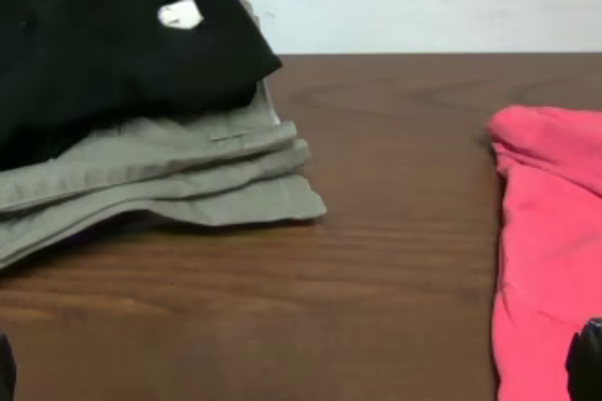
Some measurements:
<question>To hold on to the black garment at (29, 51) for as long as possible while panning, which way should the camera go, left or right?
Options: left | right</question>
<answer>left</answer>
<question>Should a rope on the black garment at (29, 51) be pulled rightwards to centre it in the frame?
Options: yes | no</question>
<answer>yes</answer>
